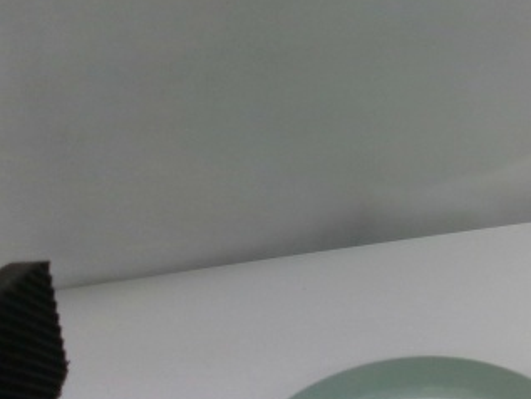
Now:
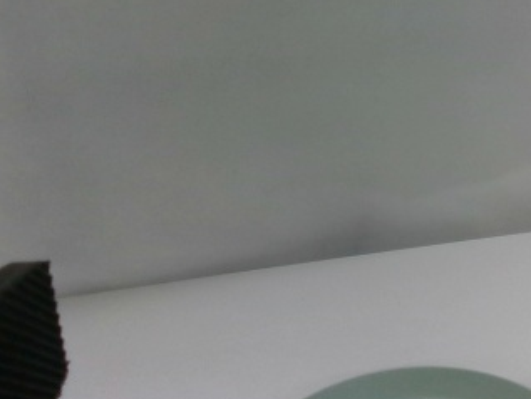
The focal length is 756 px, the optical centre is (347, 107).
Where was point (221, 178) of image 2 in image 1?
[221, 169]
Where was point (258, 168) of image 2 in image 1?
[258, 159]
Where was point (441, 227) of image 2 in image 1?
[441, 217]
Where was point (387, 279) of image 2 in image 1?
[387, 269]
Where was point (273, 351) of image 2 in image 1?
[273, 341]
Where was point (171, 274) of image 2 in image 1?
[171, 265]
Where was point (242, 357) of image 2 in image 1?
[242, 348]
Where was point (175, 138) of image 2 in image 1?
[174, 129]
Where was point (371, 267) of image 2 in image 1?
[370, 258]
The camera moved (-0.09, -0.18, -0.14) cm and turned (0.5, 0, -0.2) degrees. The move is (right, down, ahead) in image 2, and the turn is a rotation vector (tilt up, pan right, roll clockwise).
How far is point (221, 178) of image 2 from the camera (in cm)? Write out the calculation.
Same point in image 1: (221, 169)
Lens distortion: small
With the camera's turn undone = (221, 169) rotated by (-0.5, 0, 0.2) degrees = (221, 175)
Disparity in y = 175 - 178 = -3 px, too small to triangulate
Depth: about 60.7 cm
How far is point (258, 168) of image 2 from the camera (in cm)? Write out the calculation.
Same point in image 1: (258, 159)
Lens distortion: small
With the camera's turn undone = (258, 159) rotated by (-0.5, 0, 0.2) degrees = (258, 165)
Disparity in y = 165 - 168 = -3 px, too small to triangulate
Depth: about 60.9 cm
